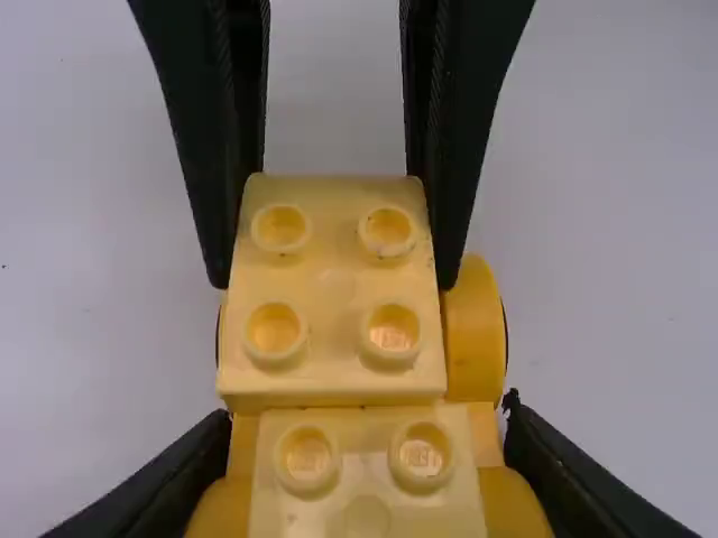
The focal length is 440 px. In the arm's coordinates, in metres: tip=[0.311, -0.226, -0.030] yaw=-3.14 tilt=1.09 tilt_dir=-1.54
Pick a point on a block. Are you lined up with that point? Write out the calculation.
Block: pixel (332, 316)
Spot straight below the gripper: (370, 432)
Error right in the image ~ -0.003 m
Error up in the image ~ 0.004 m
Image right, in the arm's axes = (cos(yaw), sin(yaw)) = (cos(-3.14), sin(-3.14)) = (-1.000, -0.002)
Image up, in the arm's axes = (-sin(yaw), cos(yaw)) = (0.002, -1.000)
Move = error right * image right + error up * image up = -0.003 * (-1.000, -0.002) + 0.004 * (0.002, -1.000) = (0.003, -0.004) m
New position = tip + move = (0.311, -0.226) + (0.003, -0.004) = (0.314, -0.230) m
Length of the move = sqrt(0.003**2 + (-0.004)**2) = 0.005 m
Lined up (within 0.02 m)? 0.005 < 0.02, so yes
